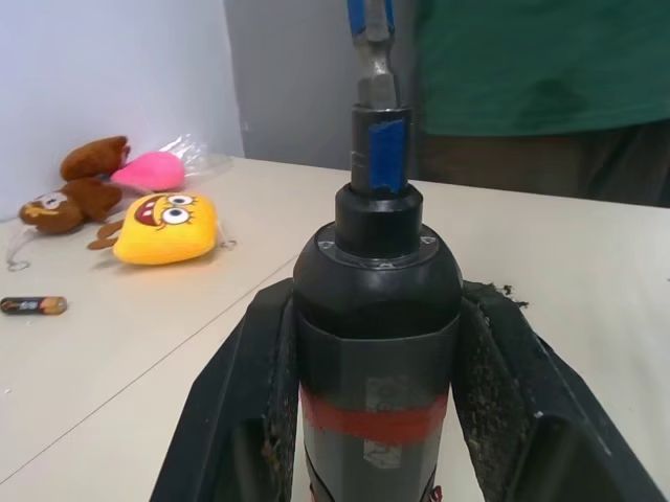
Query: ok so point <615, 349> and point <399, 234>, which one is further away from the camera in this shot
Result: Point <615, 349>
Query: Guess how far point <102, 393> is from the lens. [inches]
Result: 9.8 inches
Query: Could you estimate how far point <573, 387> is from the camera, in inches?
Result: 2.5 inches
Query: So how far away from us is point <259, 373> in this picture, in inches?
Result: 2.5 inches
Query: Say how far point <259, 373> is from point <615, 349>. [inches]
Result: 10.9 inches
